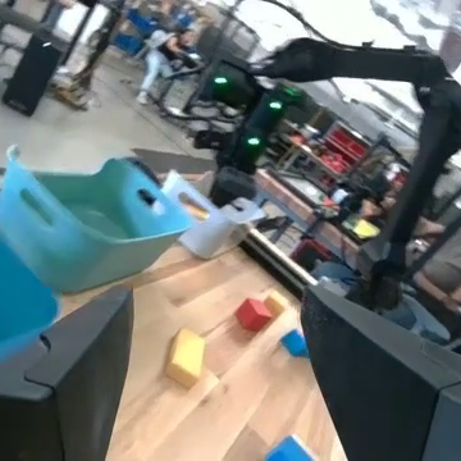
The red block lies roughly 17.3 inches from the fingertips.
